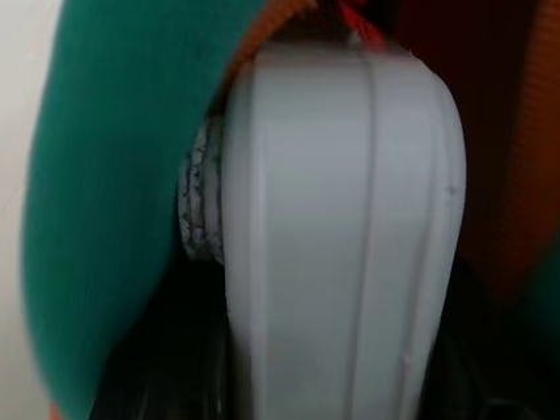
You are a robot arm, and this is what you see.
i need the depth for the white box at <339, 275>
5.8 centimetres
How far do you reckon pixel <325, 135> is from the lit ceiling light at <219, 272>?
This photo doesn't show any lit ceiling light.
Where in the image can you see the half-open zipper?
I don't see the half-open zipper anywhere in the frame.
